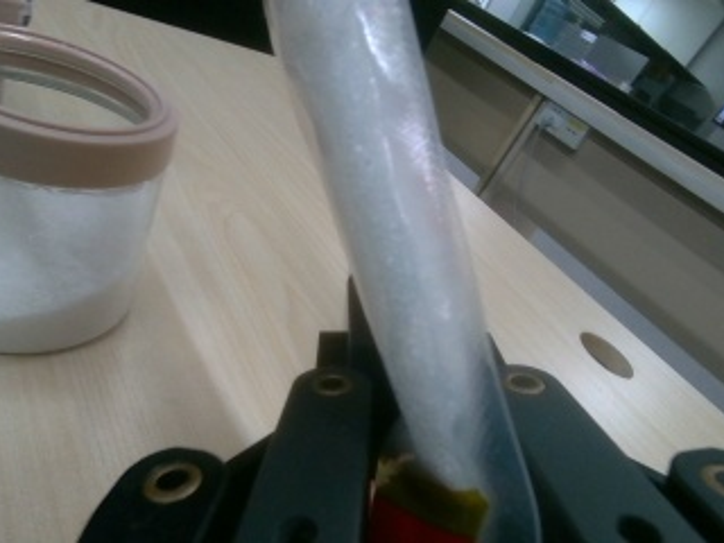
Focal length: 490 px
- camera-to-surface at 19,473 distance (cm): 15
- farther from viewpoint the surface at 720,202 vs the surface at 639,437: surface at 720,202
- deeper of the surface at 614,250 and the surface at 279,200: surface at 614,250
